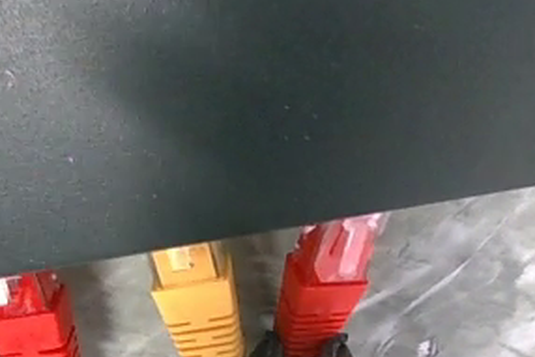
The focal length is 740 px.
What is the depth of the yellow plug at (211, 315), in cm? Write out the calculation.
Physical span ≈ 1.3 cm
Edges: (163, 323), (239, 312)
Apparent span = √((239 - 163)² + (323 - 312)²) = 77 px
Distance from the camera = focal length · physical span / apparent span = 740 · 1.3 / 77 = 12.5 cm
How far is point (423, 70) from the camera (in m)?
0.096
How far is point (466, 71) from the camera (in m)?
0.097
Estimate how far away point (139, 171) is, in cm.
10.1
